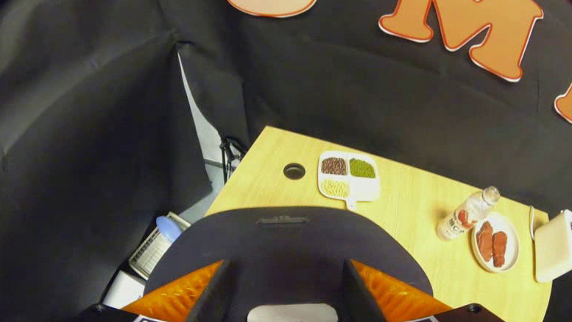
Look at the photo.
Depth-wise, of the spot at pixel (135,257) and the spot at pixel (396,44), the nearer is the spot at pixel (396,44).
Seen from the camera, the spot at pixel (135,111) lies at a depth of 25.4 inches.
The spot at pixel (181,88) appears at a camera distance of 32.6 inches.
From the lens, the spot at pixel (475,145) is about 18.6 inches away.
The estimated depth of the spot at pixel (300,18) from the camera is 18.6 inches.
Taking depth into account, the spot at pixel (181,88) and the spot at pixel (135,111) are 9.6 inches apart.
